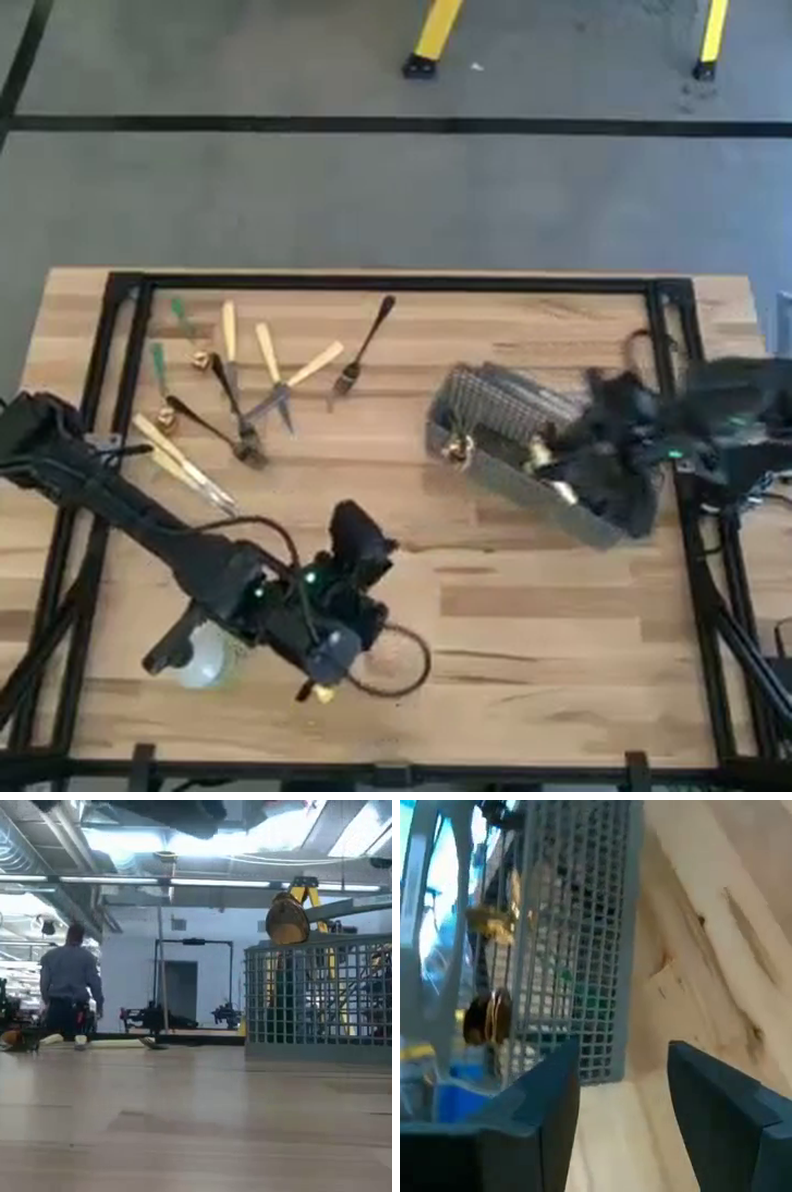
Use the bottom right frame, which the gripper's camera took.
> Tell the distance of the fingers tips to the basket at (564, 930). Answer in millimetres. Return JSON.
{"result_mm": 230}
